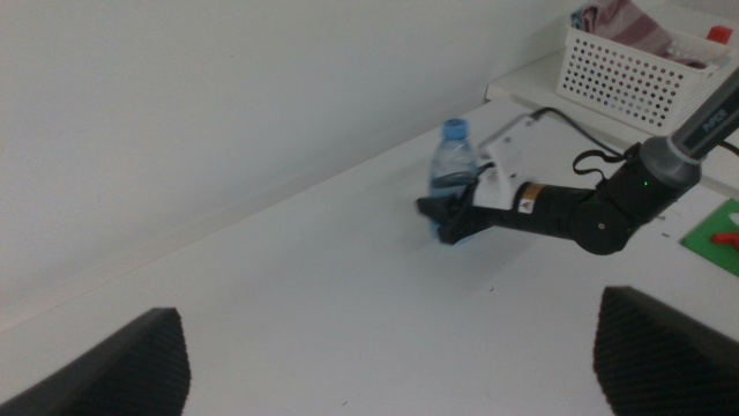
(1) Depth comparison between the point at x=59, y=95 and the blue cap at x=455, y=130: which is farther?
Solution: The blue cap at x=455, y=130.
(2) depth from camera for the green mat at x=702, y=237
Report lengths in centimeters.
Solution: 70.2 cm.
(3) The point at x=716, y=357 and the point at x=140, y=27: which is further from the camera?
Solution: The point at x=140, y=27.
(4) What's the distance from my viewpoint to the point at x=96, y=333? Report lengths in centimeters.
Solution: 56.1 cm.
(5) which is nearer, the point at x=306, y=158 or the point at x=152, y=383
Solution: The point at x=152, y=383.
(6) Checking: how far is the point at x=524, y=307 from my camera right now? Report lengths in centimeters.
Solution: 61.0 cm.
